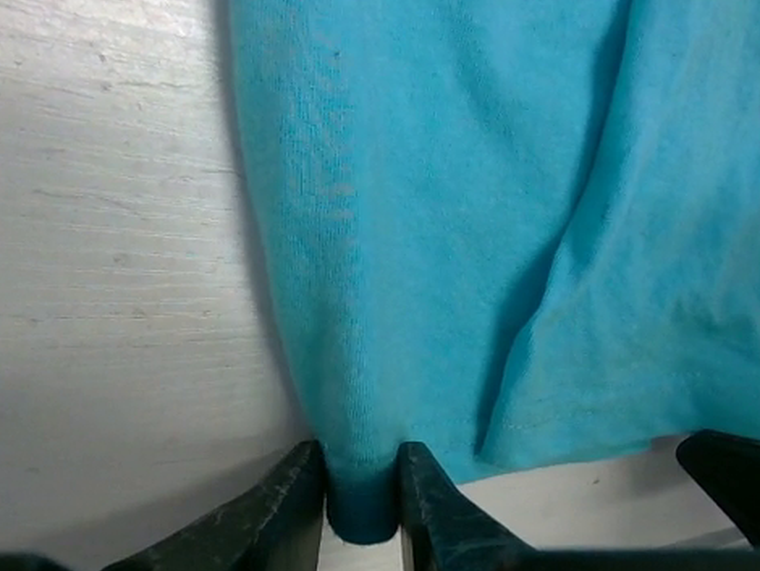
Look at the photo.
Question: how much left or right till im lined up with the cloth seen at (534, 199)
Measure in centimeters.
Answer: right 4.1 centimeters

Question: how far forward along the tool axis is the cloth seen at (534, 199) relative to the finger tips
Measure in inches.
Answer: 1.8 inches

